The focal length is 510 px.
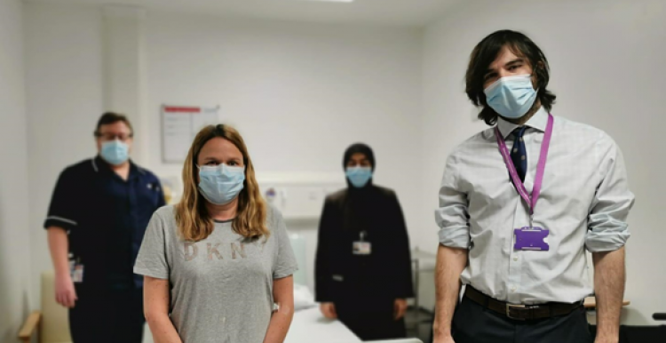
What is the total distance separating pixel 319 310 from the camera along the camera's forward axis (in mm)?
3027

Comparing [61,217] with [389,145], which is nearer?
[61,217]

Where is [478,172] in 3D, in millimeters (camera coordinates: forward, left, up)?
(1570, -447, -4)

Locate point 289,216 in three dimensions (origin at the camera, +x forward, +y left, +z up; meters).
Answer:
(3.76, 0.32, -0.33)

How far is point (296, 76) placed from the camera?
12.9 feet

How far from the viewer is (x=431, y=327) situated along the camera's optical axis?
328cm

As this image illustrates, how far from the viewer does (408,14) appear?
382 centimetres

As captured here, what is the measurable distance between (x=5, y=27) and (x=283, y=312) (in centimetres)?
258

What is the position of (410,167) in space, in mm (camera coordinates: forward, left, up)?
(4172, -635, 33)

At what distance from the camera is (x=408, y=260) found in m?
3.00

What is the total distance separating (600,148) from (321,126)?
2.68 metres

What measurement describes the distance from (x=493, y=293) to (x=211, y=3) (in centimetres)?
284

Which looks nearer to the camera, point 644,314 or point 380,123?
point 644,314

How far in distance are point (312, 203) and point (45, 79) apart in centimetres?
202

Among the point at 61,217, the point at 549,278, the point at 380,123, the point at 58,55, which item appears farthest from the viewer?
the point at 380,123

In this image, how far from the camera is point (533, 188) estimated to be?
1.50 meters

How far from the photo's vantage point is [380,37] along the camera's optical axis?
4.09m

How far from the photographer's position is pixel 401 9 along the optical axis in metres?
3.71

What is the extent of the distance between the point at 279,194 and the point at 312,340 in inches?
57.0

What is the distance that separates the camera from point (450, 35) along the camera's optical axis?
368 cm

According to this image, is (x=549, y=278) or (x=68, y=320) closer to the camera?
(x=549, y=278)

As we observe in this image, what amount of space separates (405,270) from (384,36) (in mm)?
2004

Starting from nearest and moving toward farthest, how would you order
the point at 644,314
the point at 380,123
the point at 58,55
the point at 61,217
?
the point at 644,314 → the point at 61,217 → the point at 58,55 → the point at 380,123
